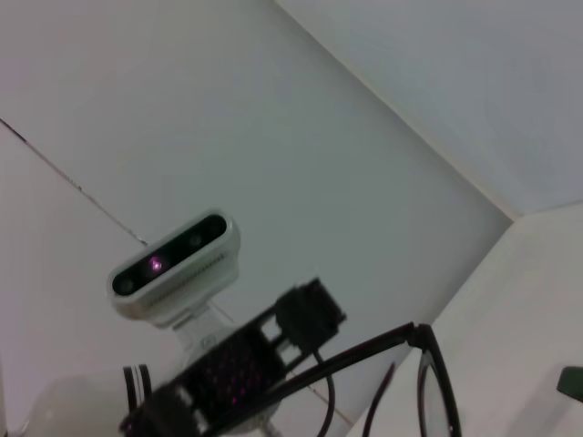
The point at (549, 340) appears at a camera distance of 53 centimeters.
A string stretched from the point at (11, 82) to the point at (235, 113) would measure 27 centimeters.
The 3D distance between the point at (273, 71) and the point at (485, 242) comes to 39 centimeters.
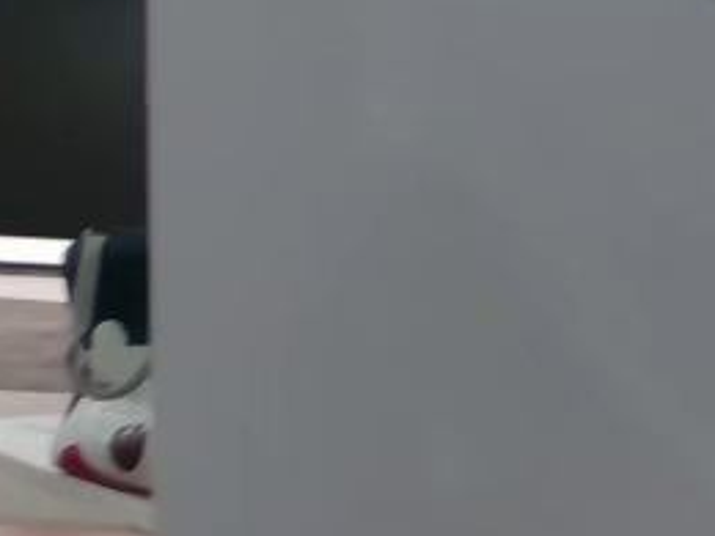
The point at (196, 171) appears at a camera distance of 77 centimeters.
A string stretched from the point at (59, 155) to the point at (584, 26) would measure 484 centimeters.
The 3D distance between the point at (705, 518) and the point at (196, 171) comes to 28 centimeters.
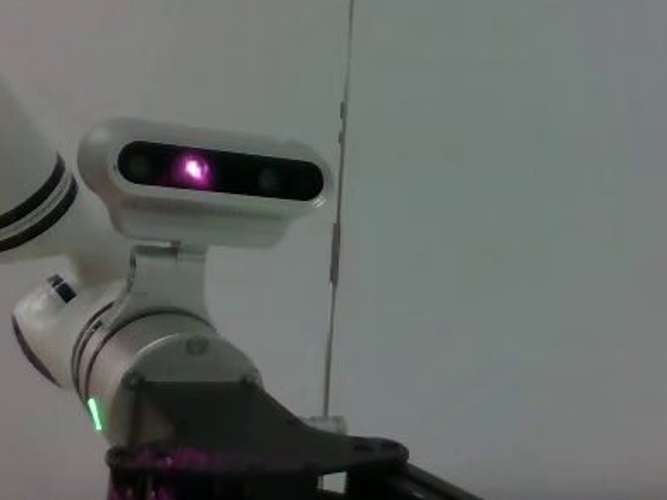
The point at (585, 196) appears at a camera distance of 72 centimeters.
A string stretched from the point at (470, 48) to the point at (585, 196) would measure 13 centimeters.
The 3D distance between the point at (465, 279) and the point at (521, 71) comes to 15 centimeters.
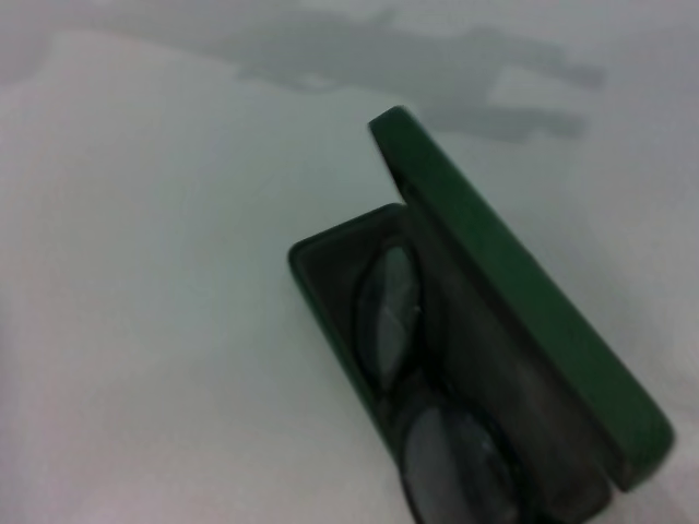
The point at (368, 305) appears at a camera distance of 30 centimeters.
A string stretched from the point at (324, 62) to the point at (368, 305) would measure 17 centimeters.
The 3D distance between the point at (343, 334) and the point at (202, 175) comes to 12 centimeters.
